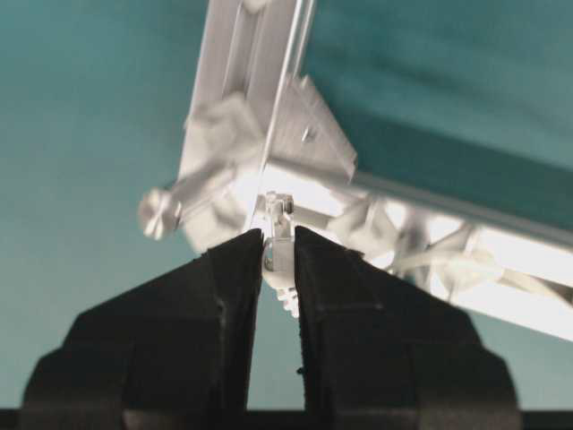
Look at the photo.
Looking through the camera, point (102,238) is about 25.3 cm away.
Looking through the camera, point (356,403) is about 7.0 cm away.
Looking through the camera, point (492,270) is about 18.6 cm away.
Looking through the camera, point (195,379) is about 7.3 cm away.
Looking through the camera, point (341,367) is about 7.6 cm away.
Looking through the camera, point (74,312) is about 26.6 cm away.
